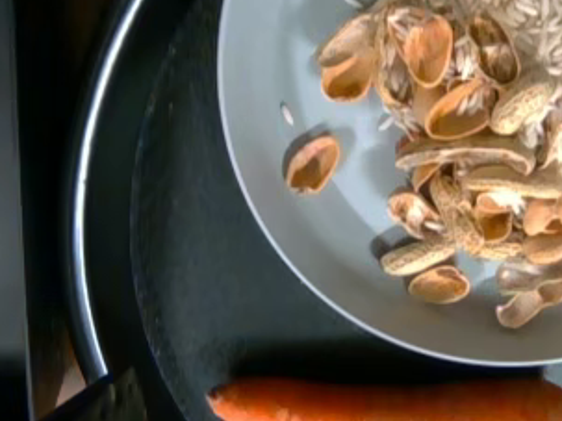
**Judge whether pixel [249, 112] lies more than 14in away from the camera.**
Nope.

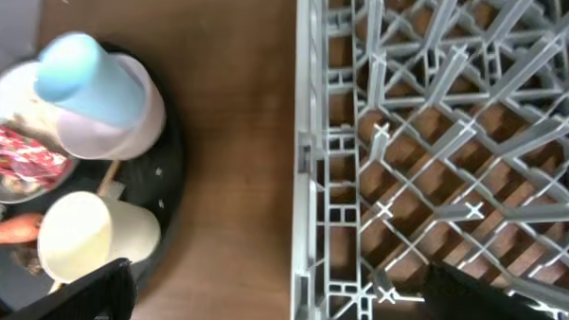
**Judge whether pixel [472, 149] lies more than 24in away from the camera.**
Nope.

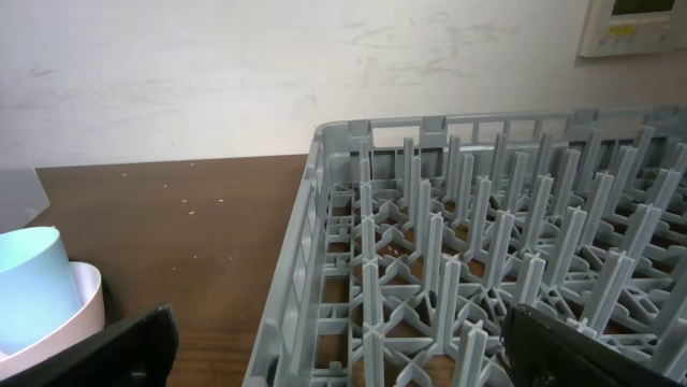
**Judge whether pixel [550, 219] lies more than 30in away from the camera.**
Nope.

